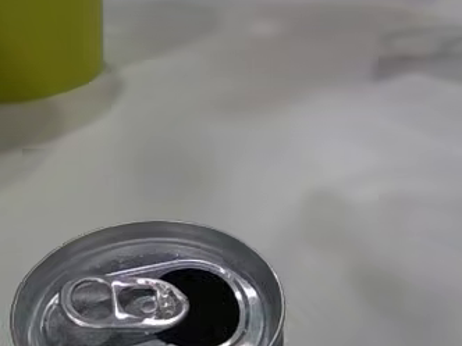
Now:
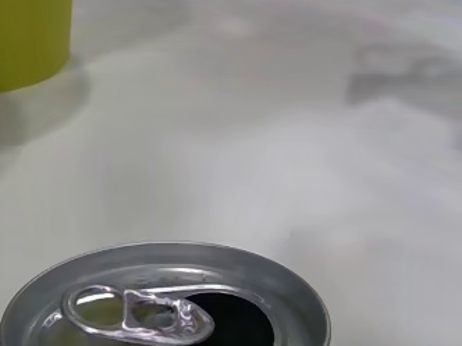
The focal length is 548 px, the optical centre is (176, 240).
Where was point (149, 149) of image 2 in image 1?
[175, 132]
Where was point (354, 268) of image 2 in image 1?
[371, 217]
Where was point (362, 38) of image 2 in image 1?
[389, 26]
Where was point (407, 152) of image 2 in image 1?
[431, 117]
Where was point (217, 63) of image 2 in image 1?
[243, 59]
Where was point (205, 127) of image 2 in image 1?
[229, 111]
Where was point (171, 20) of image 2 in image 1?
[201, 29]
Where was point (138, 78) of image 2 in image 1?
[167, 77]
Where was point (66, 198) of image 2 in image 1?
[96, 175]
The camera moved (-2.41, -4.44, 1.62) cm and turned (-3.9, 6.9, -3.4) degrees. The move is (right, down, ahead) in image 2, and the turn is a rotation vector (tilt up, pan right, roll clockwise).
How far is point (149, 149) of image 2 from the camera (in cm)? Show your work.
Match in image 1: (175, 132)
Lens distortion: small
Without the rotation = (175, 132) rotated by (3.9, -6.9, 3.4) degrees = (116, 90)
Shift in y = 90 - 149 = -59 px
Pixels from centre = 90 - 240 = -150 px
Depth = (focal length · move down - pixels from centre · move ahead) / shift = (548 · (-4.44) - (-150) · 1.62) / (-59) = (-2433.12 - (-243)) / (-59) = -2190.12 / (-59) = 37.1 cm
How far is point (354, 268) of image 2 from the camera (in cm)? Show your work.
Match in image 1: (371, 217)
Lens distortion: small
Without the rotation = (371, 217) rotated by (3.9, -6.9, 3.4) degrees = (302, 190)
Shift in y = 190 - 268 = -78 px
Pixels from centre = 190 - 240 = -50 px
Depth = (focal length · move down - pixels from centre · move ahead) / shift = (548 · (-4.44) - (-50) · 1.62) / (-78) = (-2433.12 - (-81)) / (-78) = -2352.12 / (-78) = 30.2 cm
